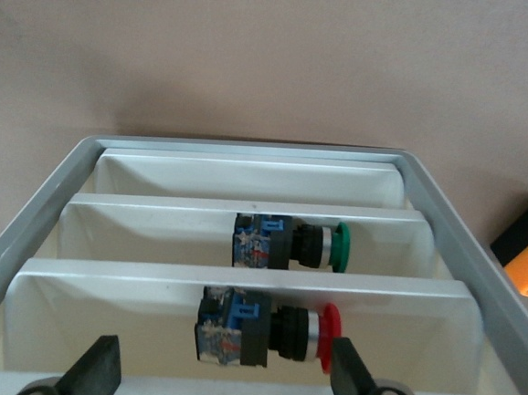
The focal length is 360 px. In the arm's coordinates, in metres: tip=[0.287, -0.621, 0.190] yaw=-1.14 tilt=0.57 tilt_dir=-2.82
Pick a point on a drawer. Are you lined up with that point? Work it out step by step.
Drawer: at (246, 274)
Where the gripper would land: (233, 303)
Error right in the picture ≈ 0.006 m
Error up in the picture ≈ 0.007 m
Picture right, in the arm's axes = (cos(yaw), sin(yaw)) = (cos(-1.14), sin(-1.14)) = (0.418, -0.909)
Picture up, in the arm's axes = (-sin(yaw), cos(yaw)) = (0.909, 0.418)
Move = error right × picture right + error up × picture up = 0.006 × (0.418, -0.909) + 0.007 × (0.909, 0.418) = (0.009, -0.003) m
New position = tip + move = (0.287, -0.621) + (0.009, -0.003) = (0.296, -0.624) m
Length of the move = √(0.009² + (-0.003)²) = 0.009 m
Lined up (within 0.02 m)? 0.009 < 0.02, so yes
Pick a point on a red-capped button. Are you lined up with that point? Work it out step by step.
Red-capped button: at (269, 328)
Where the gripper would land: (233, 303)
Error right in the picture ≈ 0.020 m
Error up in the picture ≈ -0.010 m
Picture right, in the arm's axes = (cos(yaw), sin(yaw)) = (cos(-1.14), sin(-1.14)) = (0.418, -0.909)
Picture up, in the arm's axes = (-sin(yaw), cos(yaw)) = (0.909, 0.418)
Move = error right × picture right + error up × picture up = 0.020 × (0.418, -0.909) + (-0.010) × (0.909, 0.418) = (-0.001, -0.022) m
New position = tip + move = (0.287, -0.621) + (-0.001, -0.022) = (0.286, -0.643) m
Length of the move = √((-0.001)² + (-0.022)²) = 0.022 m
Lined up (within 0.02 m)? 0.022 ≥ 0.02, so no
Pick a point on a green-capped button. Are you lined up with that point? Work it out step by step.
Green-capped button: at (291, 245)
Where the gripper would land: (233, 303)
Error right in the picture ≈ 0.034 m
Error up in the picture ≈ -0.008 m, after correcting for the viewing angle (in raw pixels, the point is above the landing spot)
Picture right, in the arm's axes = (cos(yaw), sin(yaw)) = (cos(-1.14), sin(-1.14)) = (0.418, -0.909)
Picture up, in the arm's axes = (-sin(yaw), cos(yaw)) = (0.909, 0.418)
Move = error right × picture right + error up × picture up = 0.034 × (0.418, -0.909) + (-0.008) × (0.909, 0.418) = (0.007, -0.034) m
New position = tip + move = (0.287, -0.621) + (0.007, -0.034) = (0.294, -0.655) m
Length of the move = √(0.007² + (-0.034)²) = 0.035 m
Lined up (within 0.02 m)? 0.035 ≥ 0.02, so no
